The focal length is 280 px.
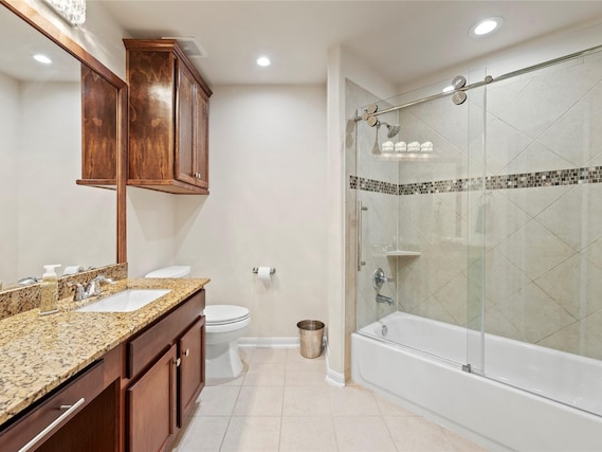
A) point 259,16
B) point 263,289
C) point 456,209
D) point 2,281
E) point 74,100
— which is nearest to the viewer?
point 2,281

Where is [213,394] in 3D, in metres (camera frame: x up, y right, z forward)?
(-1.20, -0.63, 1.98)

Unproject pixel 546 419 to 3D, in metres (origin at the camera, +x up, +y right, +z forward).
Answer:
(-0.93, 1.18, 1.35)

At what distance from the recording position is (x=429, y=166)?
7.63 ft

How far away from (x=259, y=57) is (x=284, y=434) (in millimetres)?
2653

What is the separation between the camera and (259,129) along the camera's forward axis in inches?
107

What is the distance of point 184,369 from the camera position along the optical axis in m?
1.52

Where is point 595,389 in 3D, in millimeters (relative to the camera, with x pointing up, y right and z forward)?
(-960, 1731, 1658)

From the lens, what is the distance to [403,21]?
1.85m

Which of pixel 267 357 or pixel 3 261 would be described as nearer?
pixel 3 261

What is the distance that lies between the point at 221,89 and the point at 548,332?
3294 millimetres

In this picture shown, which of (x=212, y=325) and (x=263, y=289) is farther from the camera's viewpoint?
(x=263, y=289)

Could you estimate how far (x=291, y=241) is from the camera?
2.75m

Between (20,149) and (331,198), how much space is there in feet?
5.74

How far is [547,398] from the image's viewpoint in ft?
4.51

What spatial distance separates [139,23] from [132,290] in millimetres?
1737

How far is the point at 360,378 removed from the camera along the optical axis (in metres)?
2.09

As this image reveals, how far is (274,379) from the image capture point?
2169mm

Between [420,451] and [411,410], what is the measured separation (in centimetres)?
34

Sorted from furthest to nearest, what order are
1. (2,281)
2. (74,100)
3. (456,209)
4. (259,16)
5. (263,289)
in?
(263,289), (456,209), (259,16), (74,100), (2,281)

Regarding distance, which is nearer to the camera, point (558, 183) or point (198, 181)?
point (558, 183)

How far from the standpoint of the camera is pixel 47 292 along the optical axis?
117 centimetres

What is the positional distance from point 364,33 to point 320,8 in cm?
41
